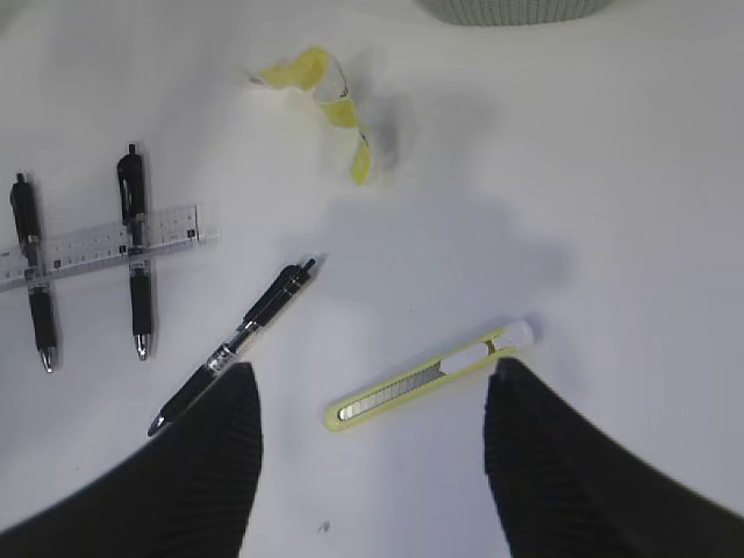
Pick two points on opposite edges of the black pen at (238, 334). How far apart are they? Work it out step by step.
Real span ≈ 14.7 cm
Edge pixels: (149, 428), (313, 257)
Apparent span = √((313 − 149)² + (428 − 257)²) = 237 px
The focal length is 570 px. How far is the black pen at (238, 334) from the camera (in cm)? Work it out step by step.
Depth = focal length × real span ÷ apparent span = 570 × 14.7 ÷ 237 = 35.4 cm
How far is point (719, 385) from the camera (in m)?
0.287
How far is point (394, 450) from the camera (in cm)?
32.1
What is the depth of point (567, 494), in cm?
7.7
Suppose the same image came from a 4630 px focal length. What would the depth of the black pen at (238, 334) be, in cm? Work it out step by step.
Depth = focal length × real span ÷ apparent span = 4630 × 14.7 ÷ 237 = 287.2 cm
